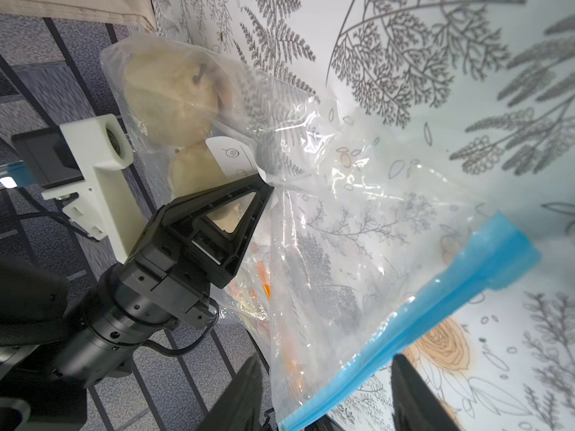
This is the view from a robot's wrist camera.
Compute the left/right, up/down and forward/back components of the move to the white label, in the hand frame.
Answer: 7.2cm left; 3.5cm up; 14.4cm forward
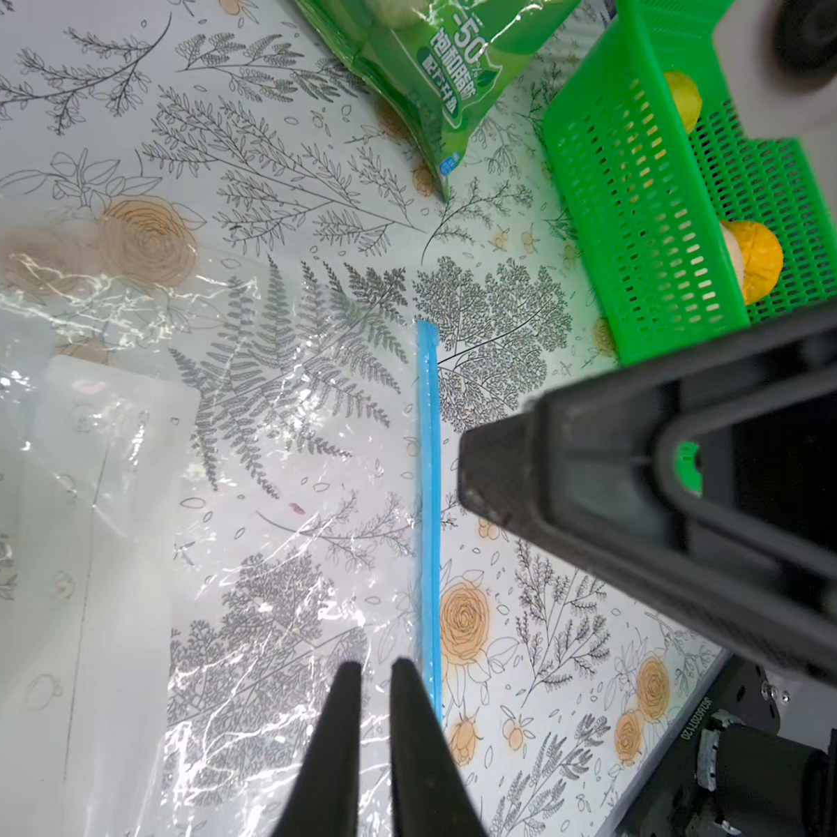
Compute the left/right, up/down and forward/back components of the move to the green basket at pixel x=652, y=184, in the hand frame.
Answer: 18.2cm right; 7.6cm up; 27.0cm forward
